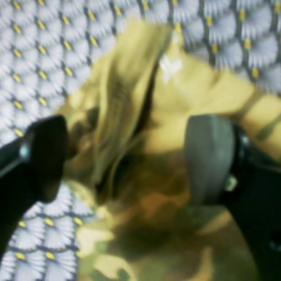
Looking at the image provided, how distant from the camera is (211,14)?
175mm

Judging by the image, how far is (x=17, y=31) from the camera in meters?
0.195

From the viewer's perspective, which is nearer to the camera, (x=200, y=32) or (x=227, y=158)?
(x=227, y=158)

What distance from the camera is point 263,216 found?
0.237 feet

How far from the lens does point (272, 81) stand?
164 millimetres

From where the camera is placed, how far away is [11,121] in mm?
185

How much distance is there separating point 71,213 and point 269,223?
0.139 m

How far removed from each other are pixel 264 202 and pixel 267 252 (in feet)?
0.055

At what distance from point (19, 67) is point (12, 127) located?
57mm

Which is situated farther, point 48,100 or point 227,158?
point 48,100

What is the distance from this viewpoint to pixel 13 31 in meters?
0.196

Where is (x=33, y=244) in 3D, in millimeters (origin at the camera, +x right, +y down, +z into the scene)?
(-87, 84, 165)

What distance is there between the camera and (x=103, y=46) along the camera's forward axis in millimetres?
181

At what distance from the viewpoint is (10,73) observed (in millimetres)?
191

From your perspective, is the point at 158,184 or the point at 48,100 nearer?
the point at 158,184

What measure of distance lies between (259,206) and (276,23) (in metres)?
0.162

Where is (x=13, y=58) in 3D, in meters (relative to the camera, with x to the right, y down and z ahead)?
(-0.120, -0.077, 0.192)
